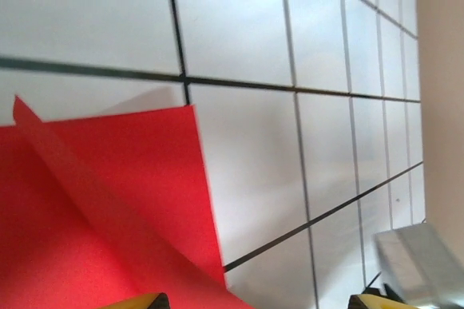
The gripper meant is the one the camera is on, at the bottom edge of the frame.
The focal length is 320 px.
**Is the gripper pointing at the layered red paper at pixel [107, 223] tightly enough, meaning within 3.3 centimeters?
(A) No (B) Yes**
A

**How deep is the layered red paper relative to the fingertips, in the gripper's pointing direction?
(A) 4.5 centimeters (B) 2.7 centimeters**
B

